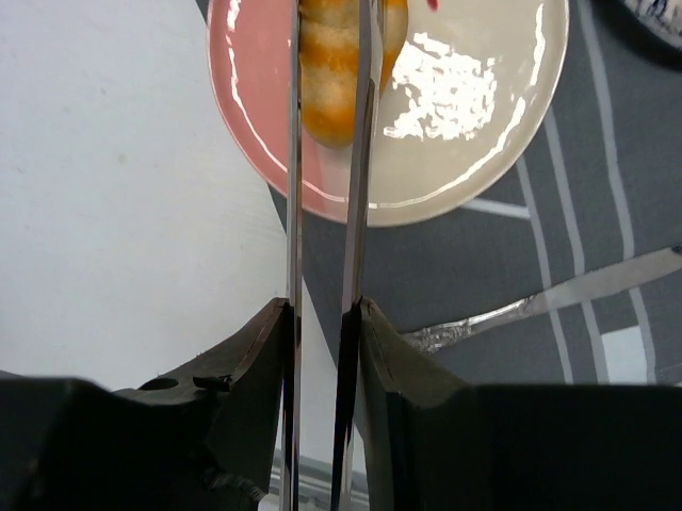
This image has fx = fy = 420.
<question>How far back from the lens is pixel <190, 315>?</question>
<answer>31.9 centimeters</answer>
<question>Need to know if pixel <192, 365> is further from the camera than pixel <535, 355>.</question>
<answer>no</answer>
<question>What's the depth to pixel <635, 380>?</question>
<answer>29.1 centimeters</answer>
